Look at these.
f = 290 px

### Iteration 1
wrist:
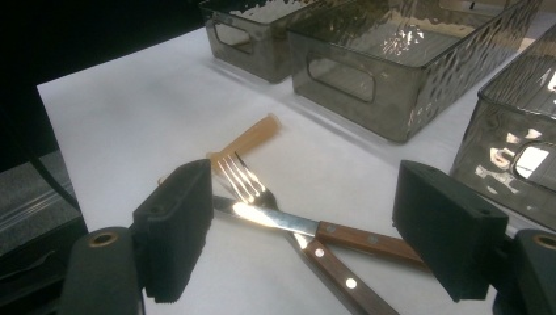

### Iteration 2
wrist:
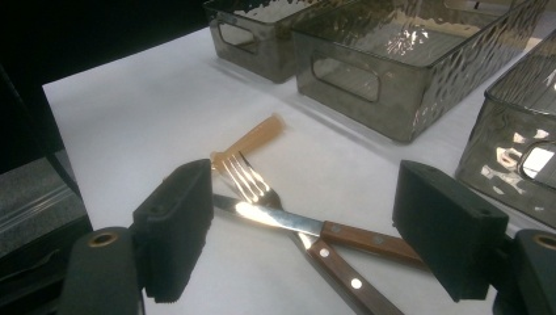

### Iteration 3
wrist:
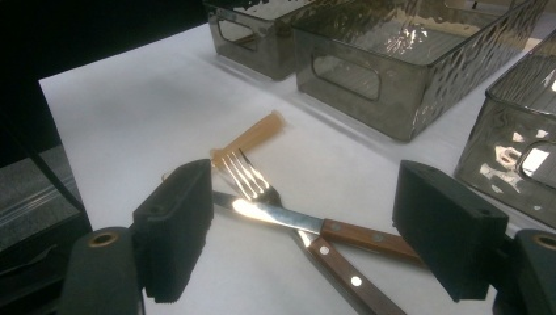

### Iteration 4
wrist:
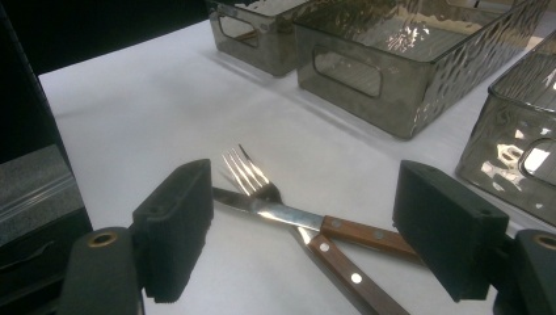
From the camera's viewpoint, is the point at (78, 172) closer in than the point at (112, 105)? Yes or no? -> yes
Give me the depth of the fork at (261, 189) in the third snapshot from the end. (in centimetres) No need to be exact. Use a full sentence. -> From the look of it, the fork at (261, 189) in the third snapshot from the end is 24 centimeters from the camera.
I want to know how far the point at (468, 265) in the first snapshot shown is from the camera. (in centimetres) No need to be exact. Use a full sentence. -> The estimated depth of the point at (468, 265) in the first snapshot shown from the camera is 7 centimeters.
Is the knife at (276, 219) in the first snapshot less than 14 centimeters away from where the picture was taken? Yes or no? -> no
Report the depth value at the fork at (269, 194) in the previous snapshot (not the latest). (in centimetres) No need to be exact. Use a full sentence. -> The fork at (269, 194) in the previous snapshot (not the latest) lies at roughly 23 centimeters from the camera.
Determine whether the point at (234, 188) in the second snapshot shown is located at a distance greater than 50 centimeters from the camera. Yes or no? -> no
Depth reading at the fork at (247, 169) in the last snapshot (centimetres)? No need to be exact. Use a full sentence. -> Relative to the camera, the fork at (247, 169) in the last snapshot sits at a depth of 25 centimeters.
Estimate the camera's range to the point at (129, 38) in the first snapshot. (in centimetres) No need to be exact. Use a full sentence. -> The image puts the point at (129, 38) in the first snapshot at a depth of 106 centimeters.
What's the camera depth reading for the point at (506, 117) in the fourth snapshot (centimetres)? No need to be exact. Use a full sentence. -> From the look of it, the point at (506, 117) in the fourth snapshot is 17 centimeters from the camera.
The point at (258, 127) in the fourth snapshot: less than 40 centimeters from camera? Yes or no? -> yes
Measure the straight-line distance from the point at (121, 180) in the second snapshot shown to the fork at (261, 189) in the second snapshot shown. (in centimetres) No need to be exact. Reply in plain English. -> Straight-line distance, the point at (121, 180) in the second snapshot shown to the fork at (261, 189) in the second snapshot shown: 14 centimeters.
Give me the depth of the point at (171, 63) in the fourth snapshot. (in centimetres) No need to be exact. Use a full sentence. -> Measured from the camera, the point at (171, 63) in the fourth snapshot is 43 centimeters away.
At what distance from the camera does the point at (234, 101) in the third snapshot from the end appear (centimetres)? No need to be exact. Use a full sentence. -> The point at (234, 101) in the third snapshot from the end has a depth from the camera of 35 centimeters.
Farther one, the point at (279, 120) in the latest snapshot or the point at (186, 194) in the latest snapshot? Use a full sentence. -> Out of the point at (279, 120) in the latest snapshot and the point at (186, 194) in the latest snapshot, the one further from the camera is the point at (279, 120) in the latest snapshot.
